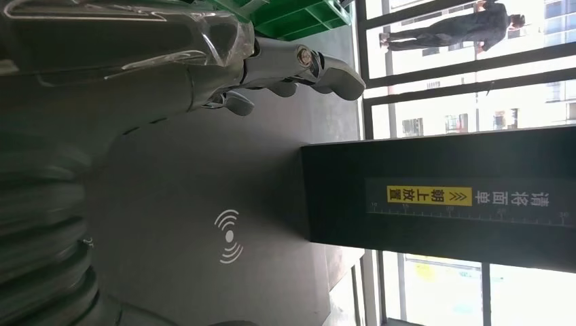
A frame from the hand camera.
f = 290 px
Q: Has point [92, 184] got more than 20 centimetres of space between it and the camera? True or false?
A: False.
